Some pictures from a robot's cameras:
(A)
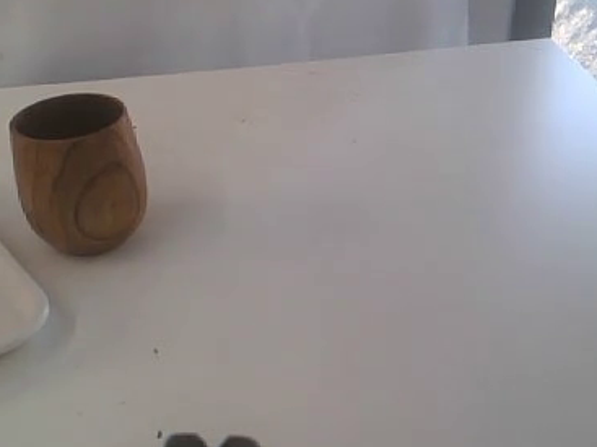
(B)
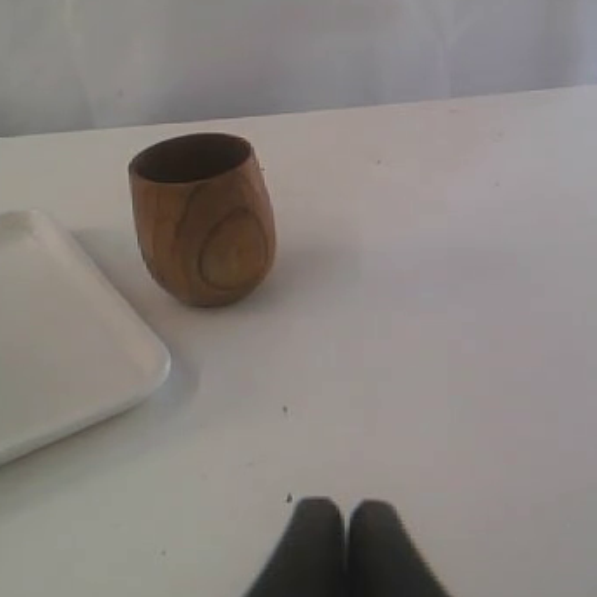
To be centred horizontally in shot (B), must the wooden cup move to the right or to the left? right
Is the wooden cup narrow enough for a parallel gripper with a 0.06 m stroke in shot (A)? no
